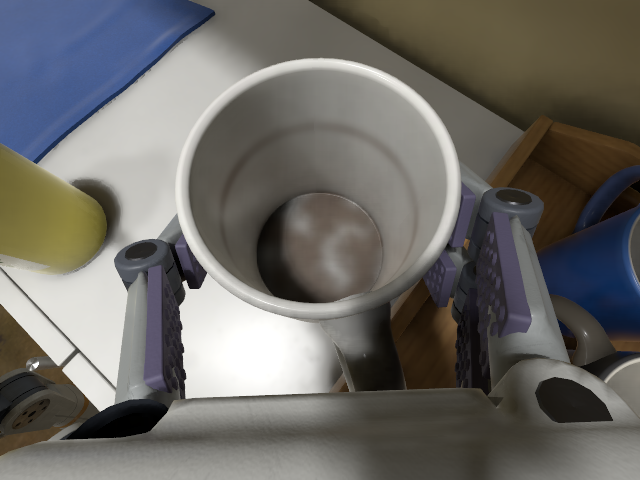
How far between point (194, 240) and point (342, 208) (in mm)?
109

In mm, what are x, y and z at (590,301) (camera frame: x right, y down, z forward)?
(163, 37, 194)

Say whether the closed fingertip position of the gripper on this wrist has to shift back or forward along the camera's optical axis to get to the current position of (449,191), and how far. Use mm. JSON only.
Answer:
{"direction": "back", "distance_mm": 42}

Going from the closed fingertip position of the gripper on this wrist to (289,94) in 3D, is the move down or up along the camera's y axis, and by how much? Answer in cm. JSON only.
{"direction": "up", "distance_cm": 3.8}

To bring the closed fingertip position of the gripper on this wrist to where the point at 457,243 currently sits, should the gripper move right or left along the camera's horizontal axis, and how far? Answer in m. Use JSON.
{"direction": "right", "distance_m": 0.042}

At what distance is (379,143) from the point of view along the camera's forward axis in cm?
12.4

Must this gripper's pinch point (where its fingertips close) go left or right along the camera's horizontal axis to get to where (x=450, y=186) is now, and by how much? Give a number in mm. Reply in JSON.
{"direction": "right", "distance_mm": 36}

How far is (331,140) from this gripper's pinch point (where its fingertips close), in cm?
3.2

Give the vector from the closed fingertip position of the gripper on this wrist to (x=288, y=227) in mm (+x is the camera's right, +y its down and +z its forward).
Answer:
(-17, 4, 48)

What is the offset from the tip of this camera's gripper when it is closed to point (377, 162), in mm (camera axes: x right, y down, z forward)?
(24, -21, 5)

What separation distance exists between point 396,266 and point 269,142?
69 mm

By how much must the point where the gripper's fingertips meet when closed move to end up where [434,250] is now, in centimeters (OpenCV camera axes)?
(3.0, 1.4, -4.7)

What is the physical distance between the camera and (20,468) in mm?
34

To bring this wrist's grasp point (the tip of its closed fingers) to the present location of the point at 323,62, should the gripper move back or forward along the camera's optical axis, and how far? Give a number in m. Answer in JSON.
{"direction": "back", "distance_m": 0.030}

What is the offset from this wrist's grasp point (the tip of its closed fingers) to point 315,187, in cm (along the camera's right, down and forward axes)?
(-0.2, -1.8, 4.8)

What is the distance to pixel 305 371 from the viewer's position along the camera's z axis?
25.1 centimetres

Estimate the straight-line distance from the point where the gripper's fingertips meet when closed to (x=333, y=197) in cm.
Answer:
5.5

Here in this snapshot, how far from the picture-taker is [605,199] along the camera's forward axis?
0.236 metres

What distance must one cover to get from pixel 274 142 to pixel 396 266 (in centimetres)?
6.9

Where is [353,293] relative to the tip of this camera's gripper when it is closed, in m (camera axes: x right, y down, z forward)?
(0.018, 0.039, 0.038)
